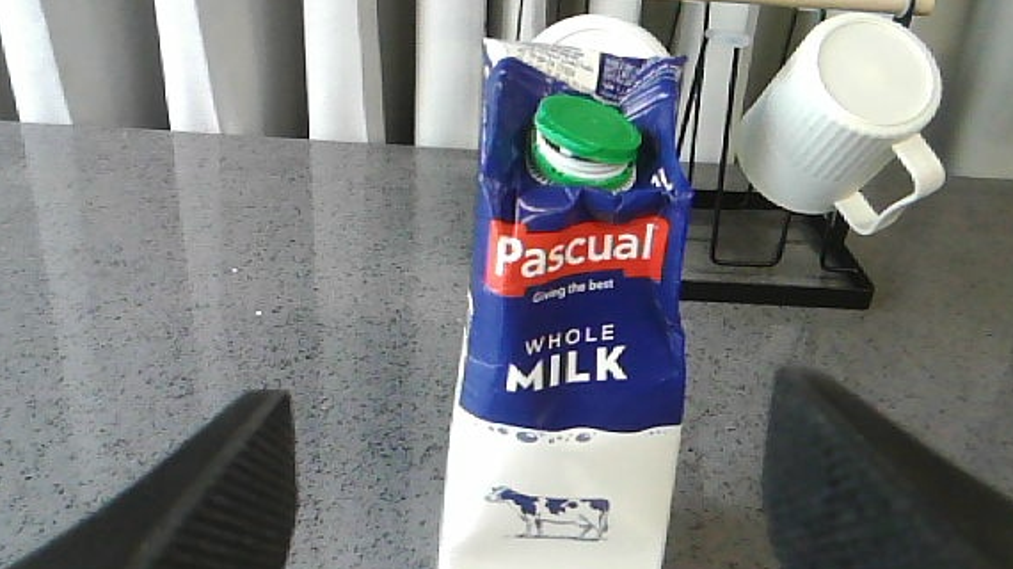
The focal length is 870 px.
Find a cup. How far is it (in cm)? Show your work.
Pixel: (848, 102)
Edge pixels: (794, 211), (925, 44)
Size in pixels = sqrt((925 - 794)**2 + (211 - 44)**2) = 212 px
Real size ~ 11.5 cm
Depth = focal length * real size / size in pixels = 870 * 11.5 / 212 = 47.2 cm
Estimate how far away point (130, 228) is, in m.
0.549
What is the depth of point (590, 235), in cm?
23.4
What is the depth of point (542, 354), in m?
0.241
